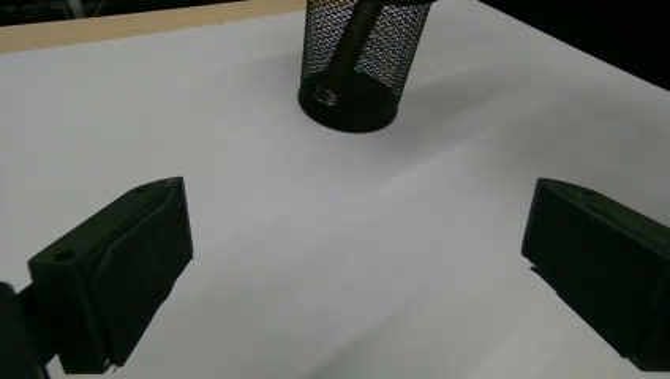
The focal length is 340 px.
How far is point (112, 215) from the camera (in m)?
0.070
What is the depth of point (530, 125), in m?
0.306
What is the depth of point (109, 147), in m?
0.218
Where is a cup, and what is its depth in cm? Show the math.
Location: (359, 65)
Edge pixels: (303, 57), (410, 68)
Apparent size = √((410 − 303)² + (68 − 57)²) = 108 px
Physical size ≈ 7.6 cm
Distance from the camera = focal length × physical size ÷ apparent size = 340 × 7.6 ÷ 108 = 23.9 cm
